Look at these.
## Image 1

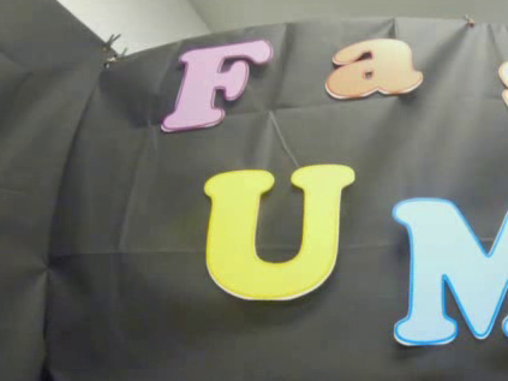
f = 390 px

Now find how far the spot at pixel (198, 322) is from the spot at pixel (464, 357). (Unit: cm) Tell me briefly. approx 57.6 centimetres
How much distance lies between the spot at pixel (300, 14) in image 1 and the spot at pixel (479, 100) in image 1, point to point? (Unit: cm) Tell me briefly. They're about 137.8 centimetres apart.
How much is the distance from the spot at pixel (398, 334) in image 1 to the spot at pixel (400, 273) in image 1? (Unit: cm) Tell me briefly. It comes to 14.2 centimetres.
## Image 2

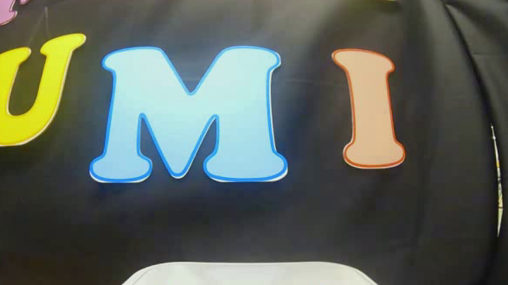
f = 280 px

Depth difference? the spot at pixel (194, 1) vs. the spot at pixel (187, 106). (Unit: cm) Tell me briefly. Roughly 7.9 centimetres.
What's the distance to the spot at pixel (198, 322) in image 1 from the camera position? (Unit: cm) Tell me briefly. 80.1 centimetres from the camera.
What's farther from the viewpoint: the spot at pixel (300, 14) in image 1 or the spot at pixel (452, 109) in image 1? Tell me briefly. The spot at pixel (300, 14) in image 1 is the farther one.
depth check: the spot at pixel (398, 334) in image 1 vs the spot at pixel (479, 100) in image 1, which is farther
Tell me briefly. Probably the spot at pixel (479, 100) in image 1.
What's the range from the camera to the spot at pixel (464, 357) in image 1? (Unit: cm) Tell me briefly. Approximately 59.3 centimetres.
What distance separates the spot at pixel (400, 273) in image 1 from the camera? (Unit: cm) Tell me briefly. Its depth is about 70.7 centimetres.
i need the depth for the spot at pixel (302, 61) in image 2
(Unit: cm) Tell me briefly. I'd estimate 54.1 centimetres.
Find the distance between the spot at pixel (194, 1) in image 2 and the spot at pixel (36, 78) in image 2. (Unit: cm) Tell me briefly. Best guess: 40.2 centimetres.
